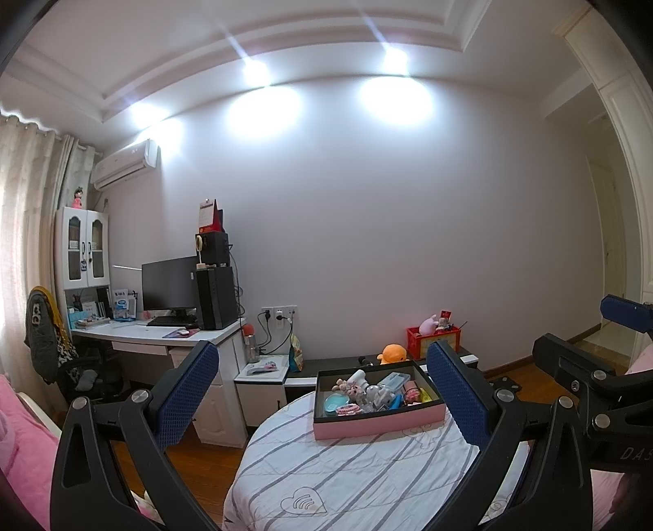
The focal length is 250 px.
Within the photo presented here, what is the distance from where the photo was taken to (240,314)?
165.2 centimetres

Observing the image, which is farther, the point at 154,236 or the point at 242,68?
the point at 154,236

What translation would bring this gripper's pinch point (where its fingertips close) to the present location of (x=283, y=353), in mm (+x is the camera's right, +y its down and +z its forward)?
(-252, 545, 1519)

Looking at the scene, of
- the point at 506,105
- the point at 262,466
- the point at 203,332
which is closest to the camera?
the point at 262,466

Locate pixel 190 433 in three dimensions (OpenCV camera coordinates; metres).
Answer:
(-0.873, 1.109, 1.257)

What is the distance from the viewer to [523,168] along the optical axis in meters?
1.551

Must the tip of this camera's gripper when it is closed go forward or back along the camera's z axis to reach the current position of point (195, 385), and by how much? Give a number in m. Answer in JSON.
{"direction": "back", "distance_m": 0.045}

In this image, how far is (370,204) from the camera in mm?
1628

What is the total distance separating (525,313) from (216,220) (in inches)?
97.50

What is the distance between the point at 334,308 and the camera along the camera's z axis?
1645 millimetres

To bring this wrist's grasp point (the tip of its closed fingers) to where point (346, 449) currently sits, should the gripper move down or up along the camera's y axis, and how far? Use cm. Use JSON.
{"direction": "down", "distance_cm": 30.6}

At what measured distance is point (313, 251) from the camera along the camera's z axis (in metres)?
1.649

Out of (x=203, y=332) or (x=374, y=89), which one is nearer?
(x=203, y=332)

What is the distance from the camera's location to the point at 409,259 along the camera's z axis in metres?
1.618

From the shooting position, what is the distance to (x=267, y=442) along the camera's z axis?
0.416 metres

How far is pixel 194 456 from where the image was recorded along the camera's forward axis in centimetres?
104.3

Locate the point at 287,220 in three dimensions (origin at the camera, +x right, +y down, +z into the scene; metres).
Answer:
(-0.221, -0.322, 1.657)

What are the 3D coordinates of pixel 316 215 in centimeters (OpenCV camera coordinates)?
(-2.4, -35.7, 164.6)

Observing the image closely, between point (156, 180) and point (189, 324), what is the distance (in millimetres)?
1278

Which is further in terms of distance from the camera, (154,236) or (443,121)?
(154,236)

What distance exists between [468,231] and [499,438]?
188.8cm

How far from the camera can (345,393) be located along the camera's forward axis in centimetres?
54.4

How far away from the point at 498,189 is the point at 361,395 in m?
1.932

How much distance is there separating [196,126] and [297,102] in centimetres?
88.0

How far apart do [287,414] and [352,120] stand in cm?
184.7

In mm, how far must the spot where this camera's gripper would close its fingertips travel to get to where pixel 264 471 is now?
388

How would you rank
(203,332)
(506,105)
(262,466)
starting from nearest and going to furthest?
(262,466) → (203,332) → (506,105)
